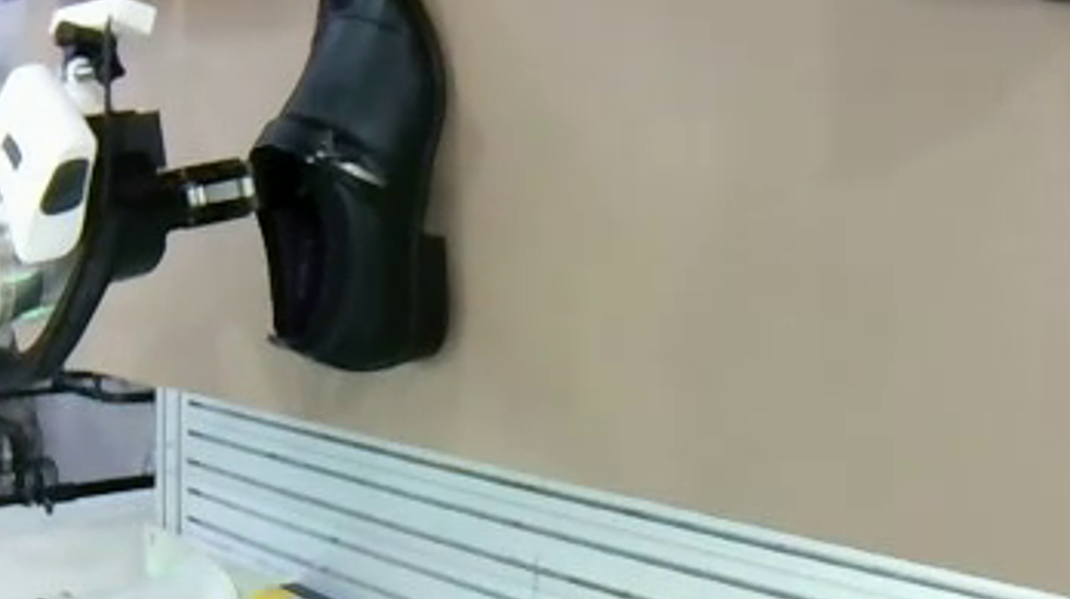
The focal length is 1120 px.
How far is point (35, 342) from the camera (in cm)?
52.7
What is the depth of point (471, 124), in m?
0.636
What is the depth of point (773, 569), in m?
0.708
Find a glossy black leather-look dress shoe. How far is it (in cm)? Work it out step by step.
Pixel: (342, 164)
Endpoints: (253, 155), (435, 152)
Size in pixels = √((435 - 253)² + (155 - 152)²) = 182 px
Physical size ≈ 10.5 cm
Distance = focal length × physical size / size in pixels = 1120 × 10.5 / 182 = 64.6 cm
